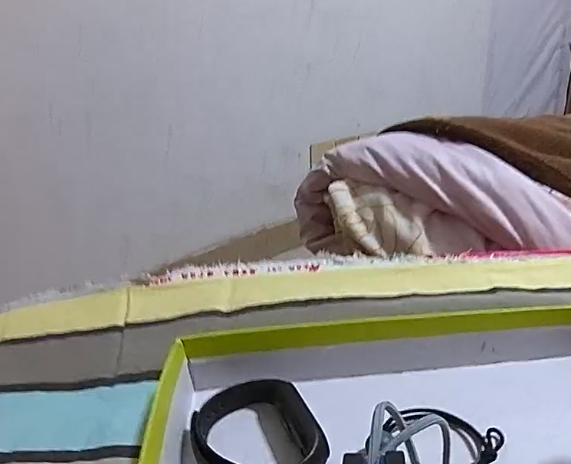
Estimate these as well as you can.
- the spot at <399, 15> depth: 135.5 cm
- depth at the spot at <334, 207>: 61.0 cm
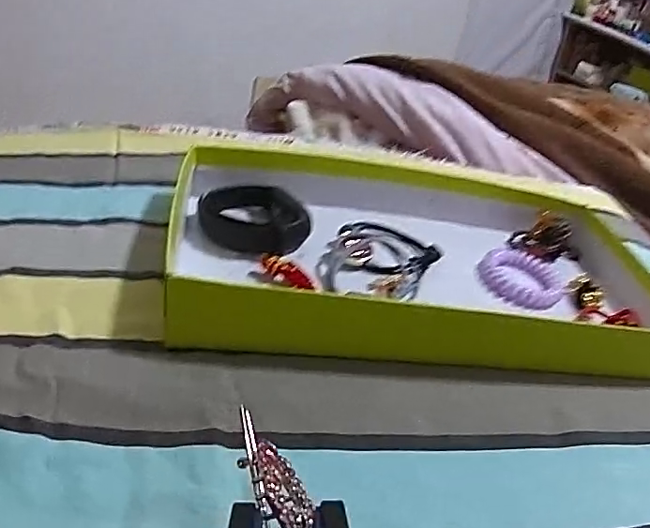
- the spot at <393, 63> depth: 76.9 cm
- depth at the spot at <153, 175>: 36.5 cm
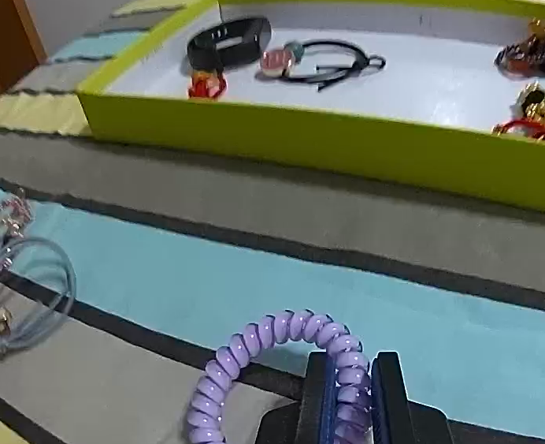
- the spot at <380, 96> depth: 24.1 cm
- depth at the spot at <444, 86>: 23.9 cm
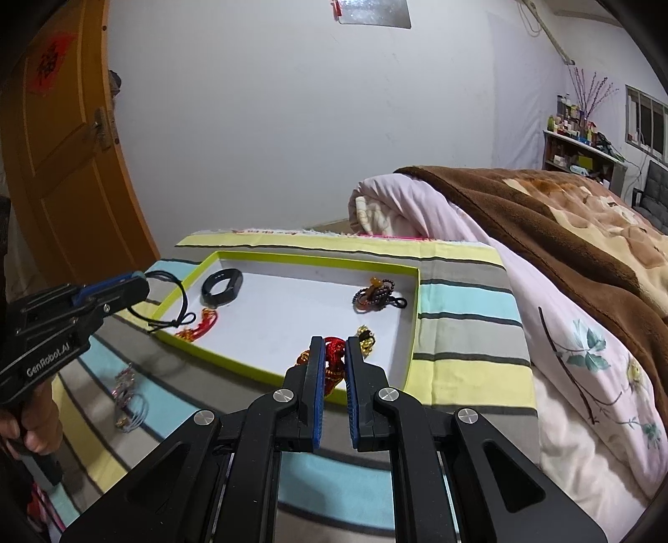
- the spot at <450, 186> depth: 50.9 cm
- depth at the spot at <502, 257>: 35.9 cm
